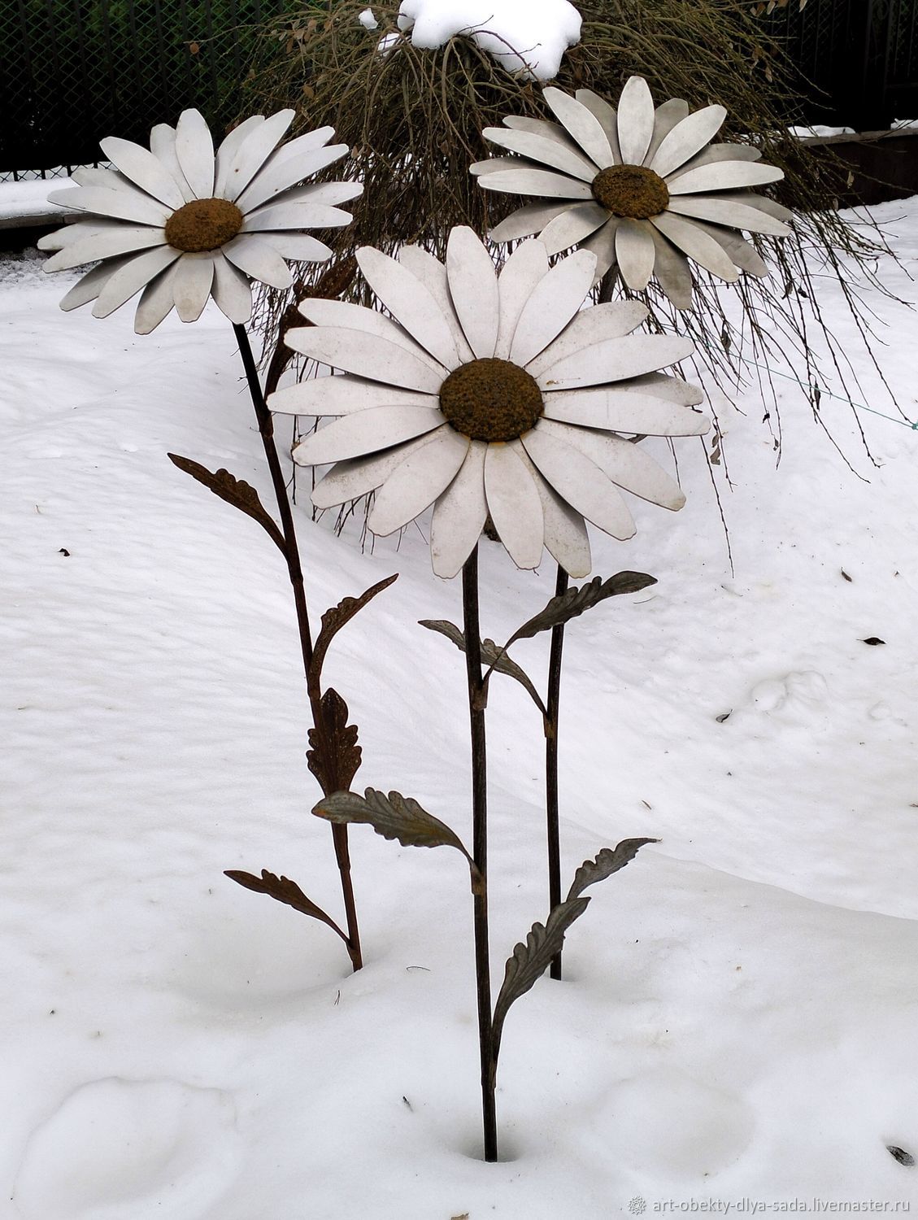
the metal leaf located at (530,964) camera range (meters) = 2.19
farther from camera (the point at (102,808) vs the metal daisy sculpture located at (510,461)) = point at (102,808)
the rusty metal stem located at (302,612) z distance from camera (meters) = 2.45
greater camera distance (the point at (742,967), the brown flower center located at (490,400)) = point at (742,967)
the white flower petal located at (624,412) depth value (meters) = 1.93
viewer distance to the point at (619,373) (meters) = 1.97
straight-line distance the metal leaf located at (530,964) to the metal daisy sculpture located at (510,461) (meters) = 0.72
